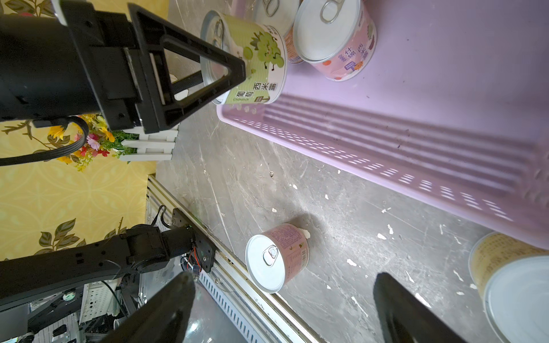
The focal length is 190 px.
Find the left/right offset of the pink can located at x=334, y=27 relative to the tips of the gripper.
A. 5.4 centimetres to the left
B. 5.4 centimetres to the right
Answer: B.
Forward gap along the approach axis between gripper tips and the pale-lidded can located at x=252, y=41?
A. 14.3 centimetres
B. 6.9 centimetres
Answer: A.
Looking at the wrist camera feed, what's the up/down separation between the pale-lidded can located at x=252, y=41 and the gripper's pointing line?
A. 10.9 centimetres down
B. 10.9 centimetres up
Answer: B.
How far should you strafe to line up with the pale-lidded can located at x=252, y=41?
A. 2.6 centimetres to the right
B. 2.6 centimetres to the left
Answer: B.
